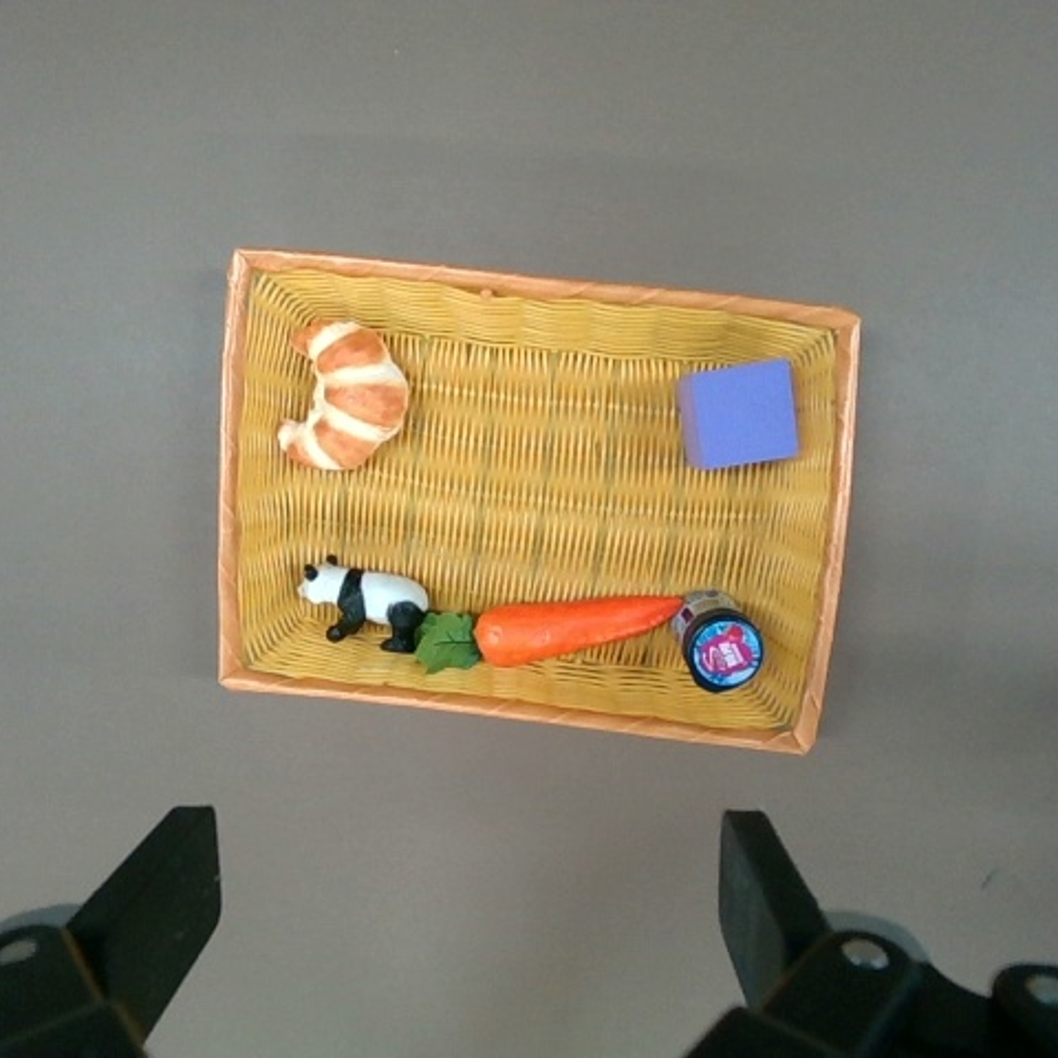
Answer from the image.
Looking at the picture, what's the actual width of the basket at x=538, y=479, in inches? ~11.1 in
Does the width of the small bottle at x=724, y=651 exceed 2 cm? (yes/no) yes
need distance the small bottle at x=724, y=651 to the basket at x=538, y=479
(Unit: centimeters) ~17.8 cm
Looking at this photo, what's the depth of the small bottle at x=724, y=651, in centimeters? ~51.7 cm
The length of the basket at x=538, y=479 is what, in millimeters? ~399 mm
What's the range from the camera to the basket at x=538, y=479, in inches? ~23.7 in
